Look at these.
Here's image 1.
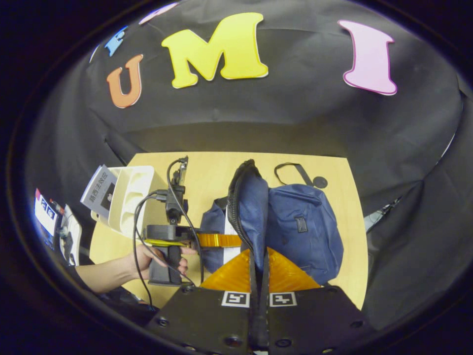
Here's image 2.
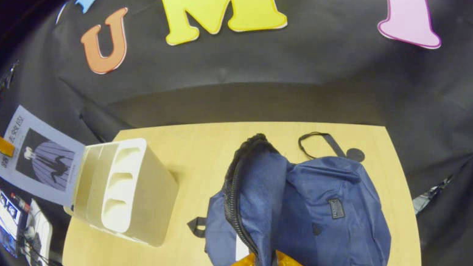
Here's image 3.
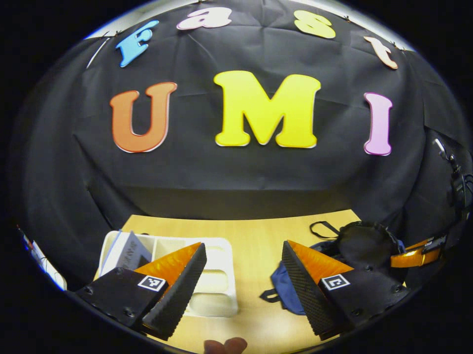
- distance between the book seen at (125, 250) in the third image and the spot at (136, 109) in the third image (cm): 48.5
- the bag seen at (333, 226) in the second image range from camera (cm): 32.4
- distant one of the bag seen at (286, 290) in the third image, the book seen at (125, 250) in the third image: bag
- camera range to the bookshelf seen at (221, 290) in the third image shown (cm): 21.1
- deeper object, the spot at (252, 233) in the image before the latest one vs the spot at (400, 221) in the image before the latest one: spot at (400, 221) in the image before the latest one
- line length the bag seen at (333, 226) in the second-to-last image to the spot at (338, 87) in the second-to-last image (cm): 44.4
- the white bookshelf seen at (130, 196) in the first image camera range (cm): 45.0
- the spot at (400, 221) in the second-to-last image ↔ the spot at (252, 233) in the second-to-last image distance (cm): 46.9
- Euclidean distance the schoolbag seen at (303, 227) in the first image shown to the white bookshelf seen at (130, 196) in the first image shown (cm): 54.4
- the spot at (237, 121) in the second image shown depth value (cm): 76.3
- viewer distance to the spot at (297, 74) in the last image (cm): 35.0
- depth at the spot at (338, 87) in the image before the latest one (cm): 53.9
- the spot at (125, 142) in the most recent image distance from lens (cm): 45.7
